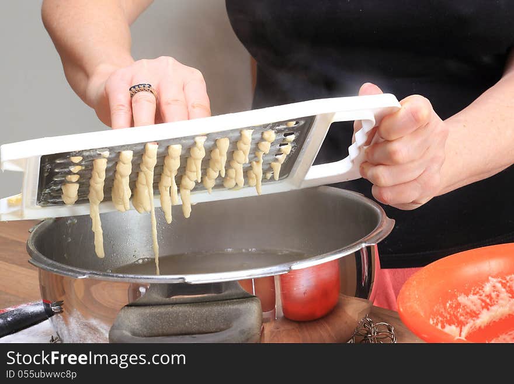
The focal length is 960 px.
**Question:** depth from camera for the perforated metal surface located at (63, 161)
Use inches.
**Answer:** ~25.3 inches

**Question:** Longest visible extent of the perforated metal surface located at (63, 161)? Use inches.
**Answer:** ~7.5 inches

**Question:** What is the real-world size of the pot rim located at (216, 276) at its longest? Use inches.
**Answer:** ~9.2 inches

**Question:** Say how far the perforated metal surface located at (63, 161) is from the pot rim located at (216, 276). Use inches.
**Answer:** ~5.5 inches

